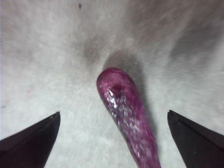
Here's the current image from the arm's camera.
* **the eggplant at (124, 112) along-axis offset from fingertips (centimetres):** 3
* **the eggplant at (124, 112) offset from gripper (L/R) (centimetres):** 1 to the right
